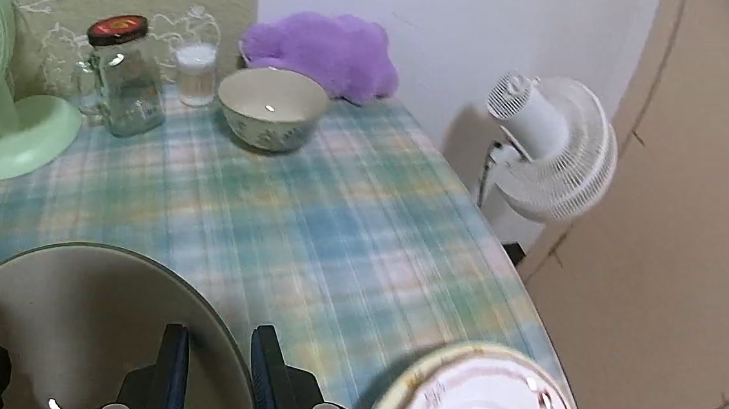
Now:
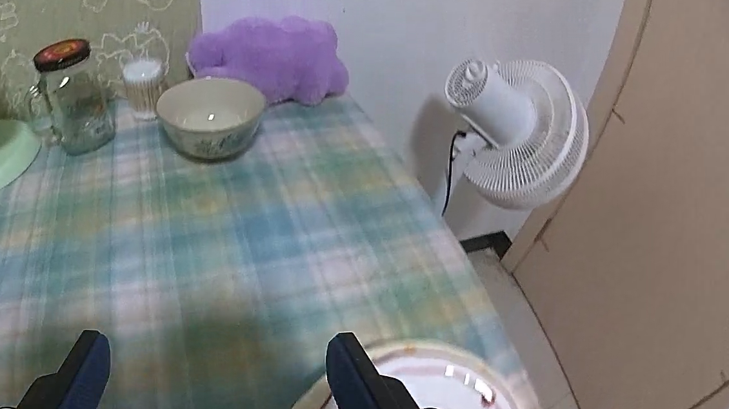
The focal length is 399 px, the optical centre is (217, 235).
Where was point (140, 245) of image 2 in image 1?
[201, 234]
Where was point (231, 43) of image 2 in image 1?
[288, 36]
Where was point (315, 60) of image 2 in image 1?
[369, 61]
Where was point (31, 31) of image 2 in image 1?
[78, 5]
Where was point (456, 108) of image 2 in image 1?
[496, 119]
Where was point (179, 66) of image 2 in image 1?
[229, 55]
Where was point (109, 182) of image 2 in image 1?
[162, 168]
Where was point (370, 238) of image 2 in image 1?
[427, 242]
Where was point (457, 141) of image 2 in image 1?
[493, 152]
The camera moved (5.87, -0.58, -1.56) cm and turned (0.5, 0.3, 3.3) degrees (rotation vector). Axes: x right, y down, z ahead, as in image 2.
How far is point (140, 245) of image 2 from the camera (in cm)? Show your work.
Match in image 1: (201, 234)
Lens distortion: small
Corrected for the turn = (201, 234) rotated by (-0.5, -0.3, -3.3) degrees = (199, 238)
Disparity in x = 199 - 140 = 59 px
Pixels from centre = 199 - 217 = -18 px
Depth = (focal length × move right - pixels from centre × move ahead) / disparity = (399 × 5.87 - (-18) × (-1.56)) / 59 = (2342.13 - 28.08) / 59 = 2314.05 / 59 = 39.2 cm
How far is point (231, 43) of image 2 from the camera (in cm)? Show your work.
Match in image 1: (288, 36)
Lens distortion: too large to triangulate
Depth ≈ 50.5 cm
